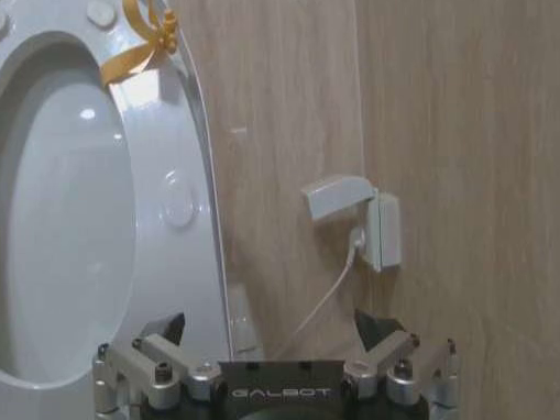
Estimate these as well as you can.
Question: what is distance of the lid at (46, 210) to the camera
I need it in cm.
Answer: 41.4 cm.

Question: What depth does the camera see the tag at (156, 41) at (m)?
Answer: 0.389 m.

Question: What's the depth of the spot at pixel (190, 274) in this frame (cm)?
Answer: 34.7 cm.

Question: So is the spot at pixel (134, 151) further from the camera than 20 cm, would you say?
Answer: Yes.

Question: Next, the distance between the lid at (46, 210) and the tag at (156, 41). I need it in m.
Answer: 0.206 m.

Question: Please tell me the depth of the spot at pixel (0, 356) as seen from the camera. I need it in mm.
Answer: 378 mm.

